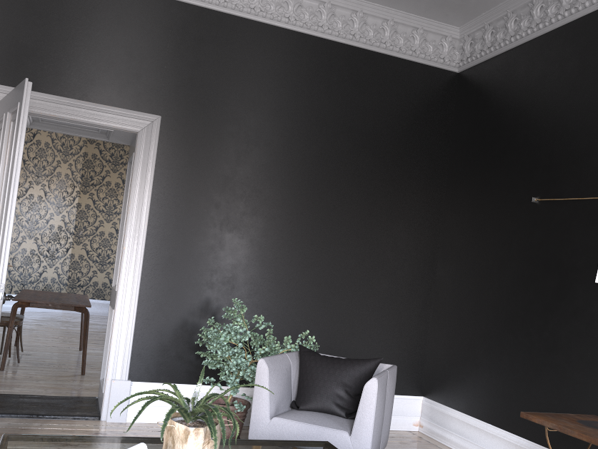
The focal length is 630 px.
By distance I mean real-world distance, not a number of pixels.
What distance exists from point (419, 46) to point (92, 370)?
4972mm

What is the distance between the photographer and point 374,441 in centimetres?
374

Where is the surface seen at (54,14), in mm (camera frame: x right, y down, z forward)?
(-1926, -1650, 5078)

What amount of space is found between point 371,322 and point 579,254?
6.78 feet

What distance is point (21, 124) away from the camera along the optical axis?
4.00 meters

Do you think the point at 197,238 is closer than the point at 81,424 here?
No

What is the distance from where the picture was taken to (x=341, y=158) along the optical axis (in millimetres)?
5870

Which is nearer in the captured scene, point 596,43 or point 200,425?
point 200,425

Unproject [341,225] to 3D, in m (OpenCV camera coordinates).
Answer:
(0.39, 0.01, 5.85)

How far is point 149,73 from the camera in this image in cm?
531

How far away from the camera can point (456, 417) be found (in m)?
5.50

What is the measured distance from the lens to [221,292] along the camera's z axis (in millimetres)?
5443

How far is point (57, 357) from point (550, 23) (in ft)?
21.3

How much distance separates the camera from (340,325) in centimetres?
581

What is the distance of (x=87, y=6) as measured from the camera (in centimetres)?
517

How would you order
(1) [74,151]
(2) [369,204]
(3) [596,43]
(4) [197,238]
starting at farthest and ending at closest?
(1) [74,151] → (2) [369,204] → (4) [197,238] → (3) [596,43]

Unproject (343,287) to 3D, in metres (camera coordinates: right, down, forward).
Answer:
(0.41, 0.58, 5.83)

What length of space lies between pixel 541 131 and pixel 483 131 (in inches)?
31.4

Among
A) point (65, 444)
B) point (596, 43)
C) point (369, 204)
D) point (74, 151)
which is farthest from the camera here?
point (74, 151)

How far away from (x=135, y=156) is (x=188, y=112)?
0.59 meters

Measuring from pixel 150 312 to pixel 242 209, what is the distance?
3.85 feet

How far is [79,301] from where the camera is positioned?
7.35m

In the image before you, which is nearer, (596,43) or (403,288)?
(596,43)
